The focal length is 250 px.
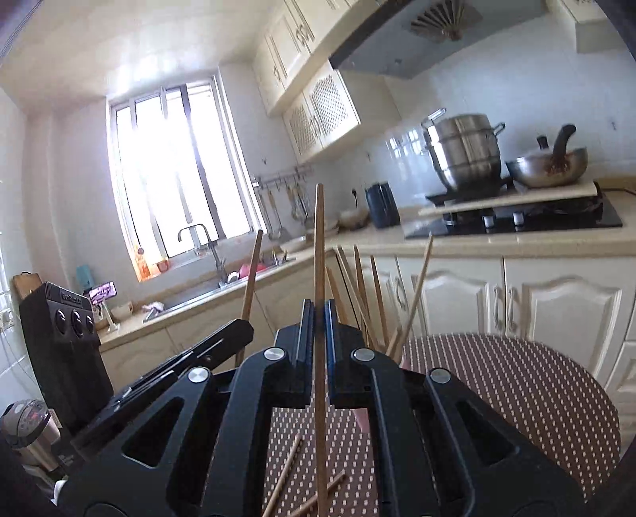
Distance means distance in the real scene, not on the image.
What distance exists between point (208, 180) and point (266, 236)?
0.578 meters

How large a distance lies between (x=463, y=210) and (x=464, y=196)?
7.5cm

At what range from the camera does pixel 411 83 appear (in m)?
1.025

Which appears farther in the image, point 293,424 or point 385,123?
point 385,123

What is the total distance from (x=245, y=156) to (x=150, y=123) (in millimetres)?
816

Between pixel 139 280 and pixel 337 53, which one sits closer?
pixel 337 53

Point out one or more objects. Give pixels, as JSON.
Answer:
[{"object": "dotted table", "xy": [536, 381]}]

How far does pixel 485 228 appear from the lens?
60.1 centimetres

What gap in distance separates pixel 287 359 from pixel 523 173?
768 millimetres

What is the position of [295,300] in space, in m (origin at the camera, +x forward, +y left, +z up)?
(1.084, 0.105, -0.245)

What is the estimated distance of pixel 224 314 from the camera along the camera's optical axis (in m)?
0.934

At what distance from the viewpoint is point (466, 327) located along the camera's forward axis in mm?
640

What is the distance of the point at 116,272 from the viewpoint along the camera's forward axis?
3.700 feet

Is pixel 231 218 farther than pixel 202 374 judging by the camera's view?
Yes

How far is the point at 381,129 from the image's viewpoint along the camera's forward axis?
1.268m

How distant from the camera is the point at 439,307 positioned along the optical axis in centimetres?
72.2

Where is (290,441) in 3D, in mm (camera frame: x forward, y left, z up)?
(266, 40, -279)

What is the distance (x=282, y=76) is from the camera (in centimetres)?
125.5
